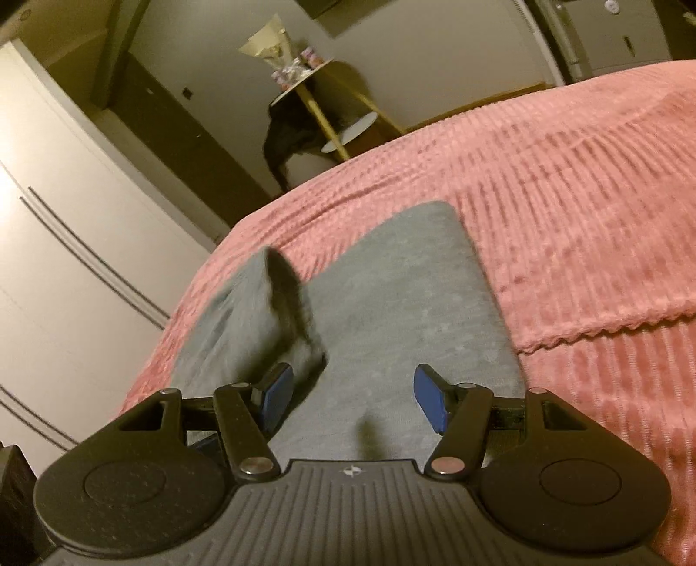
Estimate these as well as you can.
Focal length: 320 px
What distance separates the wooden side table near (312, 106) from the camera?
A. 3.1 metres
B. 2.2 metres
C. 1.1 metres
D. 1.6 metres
D. 1.6 metres
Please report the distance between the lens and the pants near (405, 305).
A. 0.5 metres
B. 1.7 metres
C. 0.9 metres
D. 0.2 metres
D. 0.2 metres
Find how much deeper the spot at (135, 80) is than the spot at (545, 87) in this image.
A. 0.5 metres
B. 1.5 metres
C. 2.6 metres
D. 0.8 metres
D. 0.8 metres
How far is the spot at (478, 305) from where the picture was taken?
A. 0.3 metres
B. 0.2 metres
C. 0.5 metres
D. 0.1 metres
B. 0.2 metres
